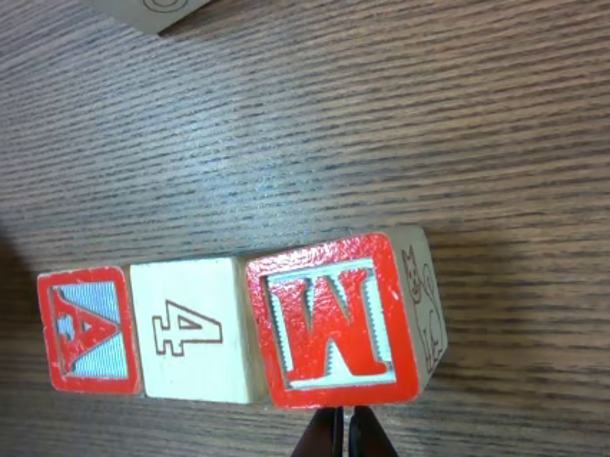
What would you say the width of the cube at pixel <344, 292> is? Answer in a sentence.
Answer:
Measured across, the cube at pixel <344, 292> comes to 4 cm.
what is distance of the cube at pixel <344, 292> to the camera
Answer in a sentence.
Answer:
Along the camera's viewing axis, the cube at pixel <344, 292> is 8 cm out.
